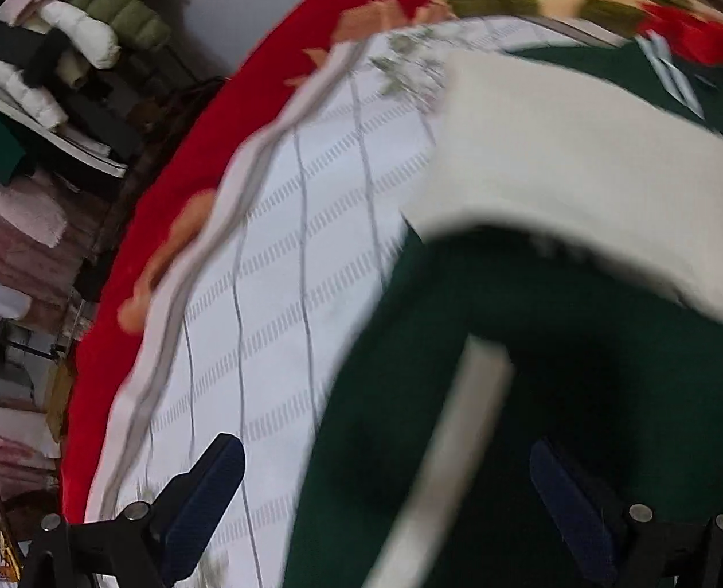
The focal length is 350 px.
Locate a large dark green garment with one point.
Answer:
[586, 458]

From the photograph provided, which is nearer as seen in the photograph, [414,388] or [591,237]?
[591,237]

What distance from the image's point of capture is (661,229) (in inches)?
5.83

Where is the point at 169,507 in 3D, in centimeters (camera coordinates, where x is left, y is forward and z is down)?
(4.7, 6.1, 4.9)

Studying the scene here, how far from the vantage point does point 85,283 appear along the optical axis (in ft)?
3.48

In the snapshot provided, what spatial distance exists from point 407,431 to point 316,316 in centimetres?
9.5

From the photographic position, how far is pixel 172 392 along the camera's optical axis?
242mm

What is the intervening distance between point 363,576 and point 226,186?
0.33 meters

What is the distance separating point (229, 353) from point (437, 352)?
14.7 centimetres

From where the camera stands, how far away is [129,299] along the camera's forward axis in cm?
28.7

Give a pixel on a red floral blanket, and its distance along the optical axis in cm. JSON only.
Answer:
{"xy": [175, 175], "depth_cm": 33.8}

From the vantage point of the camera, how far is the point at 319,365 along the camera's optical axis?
0.695ft

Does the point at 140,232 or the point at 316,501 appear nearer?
the point at 316,501

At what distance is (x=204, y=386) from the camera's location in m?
0.23

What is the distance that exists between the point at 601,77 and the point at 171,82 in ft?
5.59

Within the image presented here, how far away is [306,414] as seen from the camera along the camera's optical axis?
7.94 inches

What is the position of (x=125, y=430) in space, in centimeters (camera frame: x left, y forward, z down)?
(21.0, 23.5, 11.2)

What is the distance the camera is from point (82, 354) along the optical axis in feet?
0.96

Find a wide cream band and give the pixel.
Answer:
(582, 163)

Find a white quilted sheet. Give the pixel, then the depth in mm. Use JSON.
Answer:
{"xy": [278, 301], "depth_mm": 240}

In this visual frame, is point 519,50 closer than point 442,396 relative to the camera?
No
